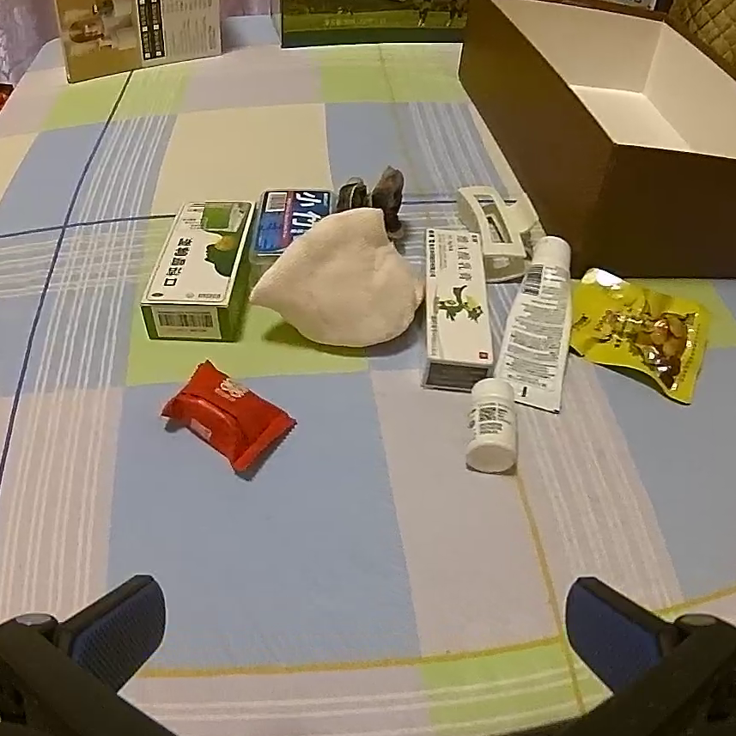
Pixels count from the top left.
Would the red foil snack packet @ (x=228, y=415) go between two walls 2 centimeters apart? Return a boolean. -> False
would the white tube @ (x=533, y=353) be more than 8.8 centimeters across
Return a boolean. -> False
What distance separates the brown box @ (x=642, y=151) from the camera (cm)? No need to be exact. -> 36 centimeters.
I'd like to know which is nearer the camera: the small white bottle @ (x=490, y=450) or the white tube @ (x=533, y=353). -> The small white bottle.
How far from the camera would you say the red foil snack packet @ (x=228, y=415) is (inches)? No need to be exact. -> 13 inches.
